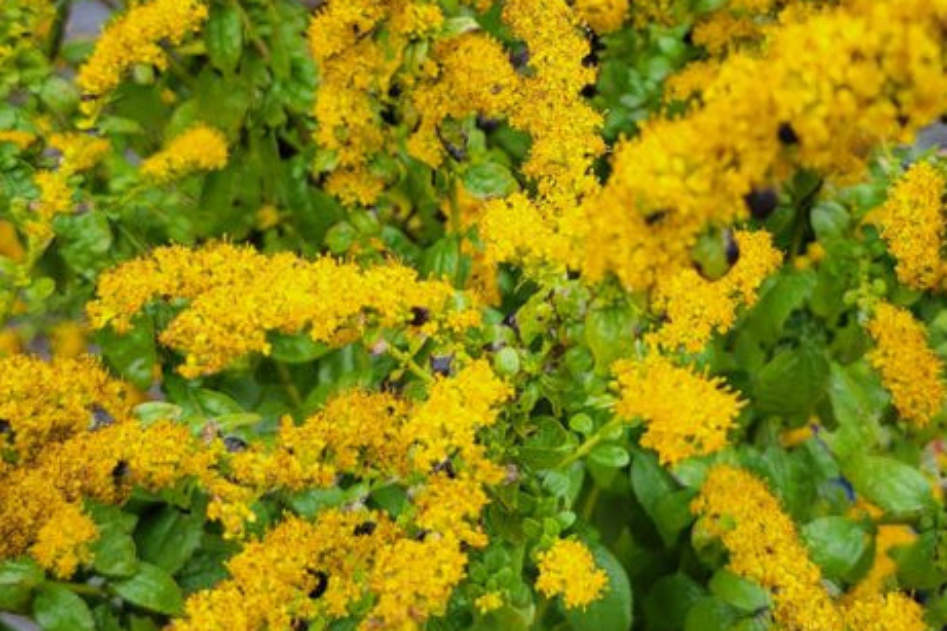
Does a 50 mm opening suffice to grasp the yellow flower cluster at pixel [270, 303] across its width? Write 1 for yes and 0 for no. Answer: 1
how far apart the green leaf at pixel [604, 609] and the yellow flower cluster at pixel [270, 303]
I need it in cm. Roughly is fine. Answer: 17 cm.
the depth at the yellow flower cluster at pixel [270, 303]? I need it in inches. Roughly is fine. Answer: 22 in.
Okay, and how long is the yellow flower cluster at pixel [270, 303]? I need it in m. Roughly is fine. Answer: 0.11 m.
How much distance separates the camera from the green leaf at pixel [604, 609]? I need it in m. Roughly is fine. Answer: 0.64 m.
